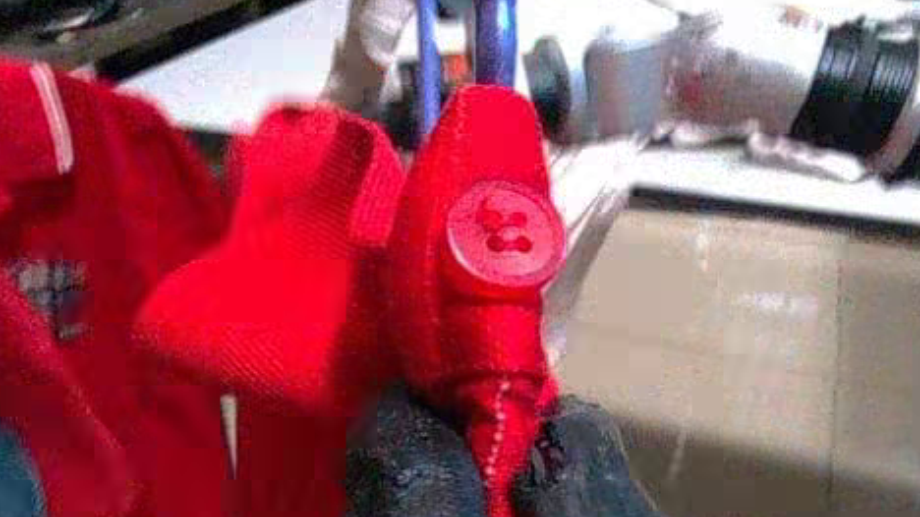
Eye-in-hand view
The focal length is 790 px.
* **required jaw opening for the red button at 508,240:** 1.2 cm
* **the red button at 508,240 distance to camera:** 8.1 cm
